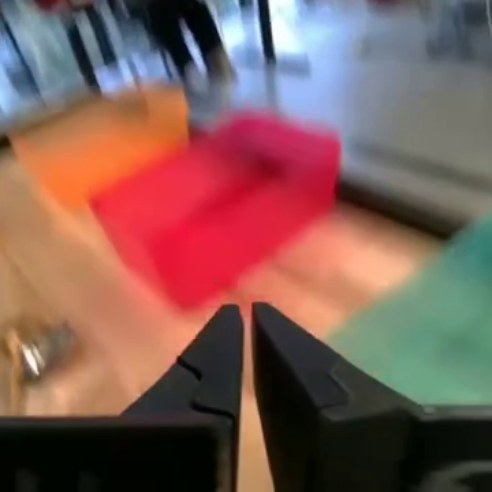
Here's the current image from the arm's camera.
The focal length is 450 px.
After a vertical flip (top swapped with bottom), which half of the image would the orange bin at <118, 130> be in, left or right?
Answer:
Left.
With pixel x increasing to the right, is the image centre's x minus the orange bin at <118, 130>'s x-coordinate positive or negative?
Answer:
Positive.
